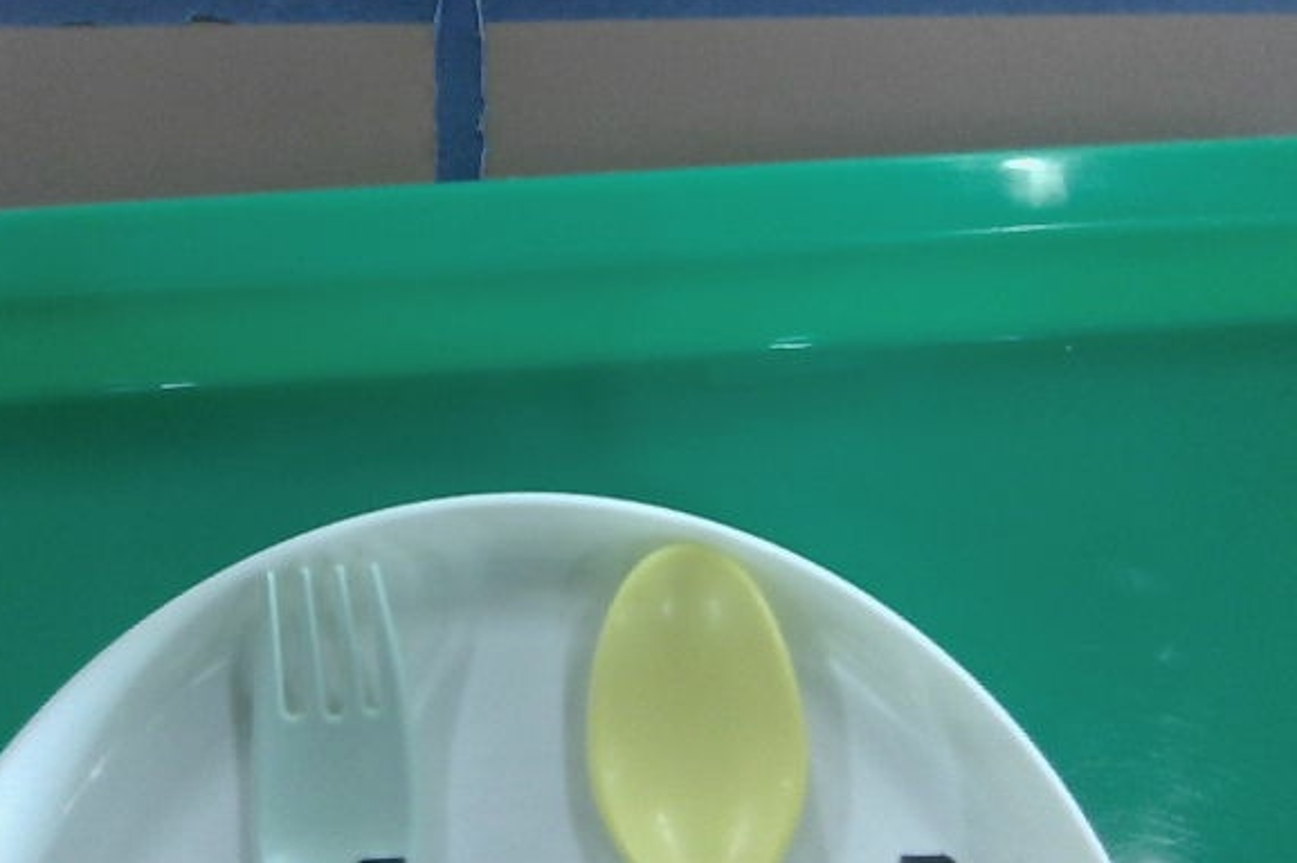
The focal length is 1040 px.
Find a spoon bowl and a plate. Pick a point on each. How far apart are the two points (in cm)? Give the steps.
Spoon bowl: pixel (695, 711), depth ≈ 15.6 cm
Plate: pixel (938, 758), depth ≈ 16.2 cm
Gap across the image ≈ 4.0 cm
Depth gap = 16.2 - 15.6 = 0.6 cm
Distance = √(gap across the image² + depth gap²) = √(4.0² + 0.6²) = 4.0 cm
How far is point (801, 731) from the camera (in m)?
0.157
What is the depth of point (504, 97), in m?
0.196
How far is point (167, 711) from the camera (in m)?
0.158
